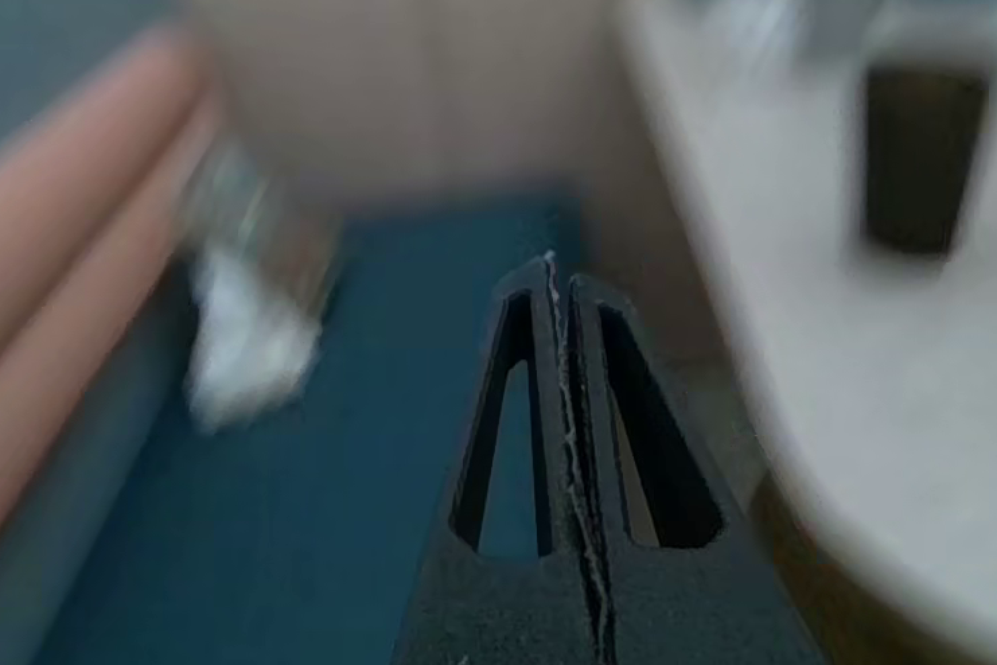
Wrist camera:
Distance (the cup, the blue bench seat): 63.6 centimetres
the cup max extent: 11.0 centimetres
